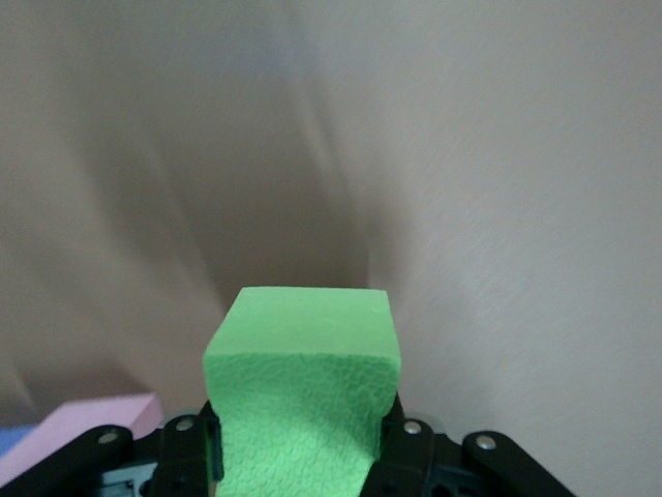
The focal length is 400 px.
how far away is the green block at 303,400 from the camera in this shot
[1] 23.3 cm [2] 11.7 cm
[2]
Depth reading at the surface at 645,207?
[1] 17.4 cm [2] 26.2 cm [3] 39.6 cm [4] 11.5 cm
[1]
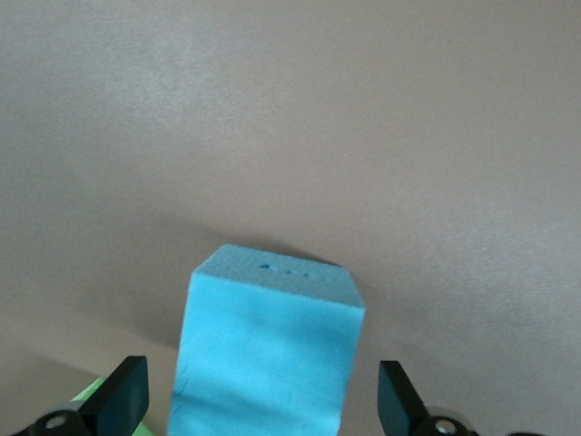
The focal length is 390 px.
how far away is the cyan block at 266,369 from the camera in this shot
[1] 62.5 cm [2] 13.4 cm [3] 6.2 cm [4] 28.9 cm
[2]
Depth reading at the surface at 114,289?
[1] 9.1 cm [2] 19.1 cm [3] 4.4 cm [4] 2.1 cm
[2]
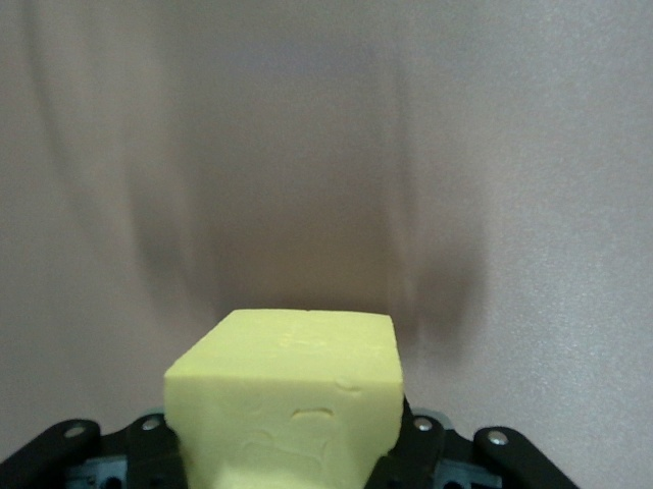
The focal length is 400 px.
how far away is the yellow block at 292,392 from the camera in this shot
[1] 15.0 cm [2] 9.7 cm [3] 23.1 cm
[2]
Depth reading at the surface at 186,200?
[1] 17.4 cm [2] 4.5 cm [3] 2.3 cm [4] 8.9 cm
[1]
